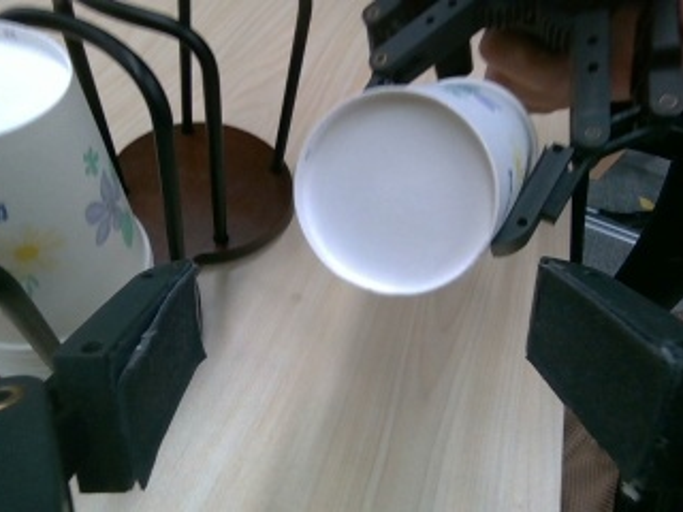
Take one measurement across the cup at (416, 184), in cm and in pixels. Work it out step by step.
Physical size ≈ 5.0 cm
Endpoints: (406, 88), (427, 291)
Size in pixels = √((427 − 406)² + (291 − 88)²) = 204 px
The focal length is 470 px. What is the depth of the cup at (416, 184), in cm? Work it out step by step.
Distance = focal length × physical size ÷ size in pixels = 470 × 5.0 ÷ 204 = 11.5 cm
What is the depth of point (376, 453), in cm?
20.8
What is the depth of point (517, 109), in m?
0.153
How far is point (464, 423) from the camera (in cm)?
22.3
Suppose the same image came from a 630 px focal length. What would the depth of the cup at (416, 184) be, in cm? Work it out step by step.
Distance = focal length × physical size ÷ size in pixels = 630 × 5.0 ÷ 204 = 15.4 cm
